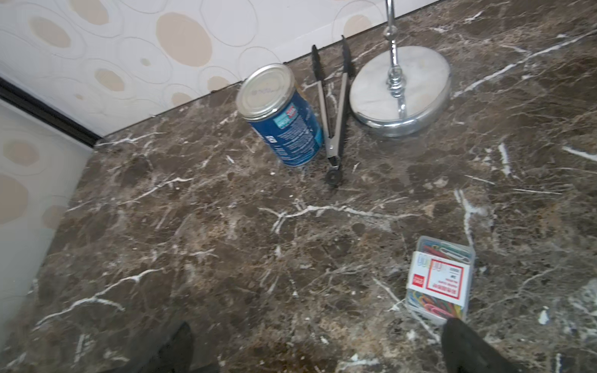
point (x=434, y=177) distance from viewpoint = 29.9 centimeters
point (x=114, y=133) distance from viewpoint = 71.9 centimeters
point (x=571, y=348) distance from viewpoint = 19.2 centimeters
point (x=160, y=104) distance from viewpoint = 68.2 centimeters
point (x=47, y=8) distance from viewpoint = 50.4 centimeters
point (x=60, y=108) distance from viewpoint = 70.4 centimeters
